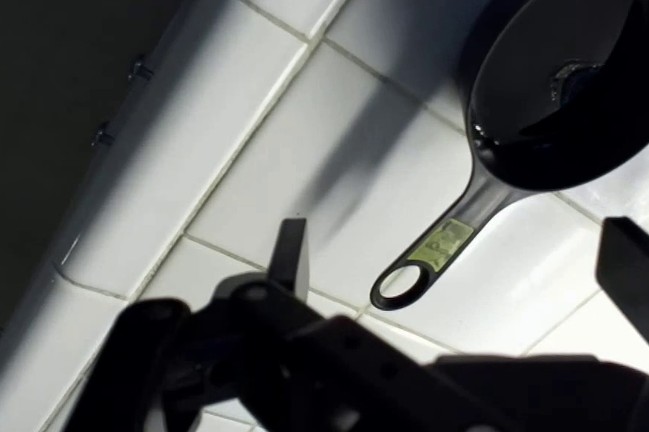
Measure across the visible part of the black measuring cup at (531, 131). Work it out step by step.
Real size ≈ 6.8 cm
Edges: (470, 38), (569, 188)
Size in the image = √((569 - 470)² + (188 - 38)²) = 180 px
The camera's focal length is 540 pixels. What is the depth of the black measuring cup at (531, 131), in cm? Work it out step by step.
Depth = focal length · real size / size in the image = 540 · 6.8 / 180 = 20.4 cm
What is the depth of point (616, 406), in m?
0.085
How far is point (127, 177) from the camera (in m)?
0.229
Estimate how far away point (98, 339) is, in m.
0.279
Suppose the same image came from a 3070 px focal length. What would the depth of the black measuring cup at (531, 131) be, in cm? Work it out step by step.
Depth = focal length · real size / size in the image = 3070 · 6.8 / 180 = 116.0 cm
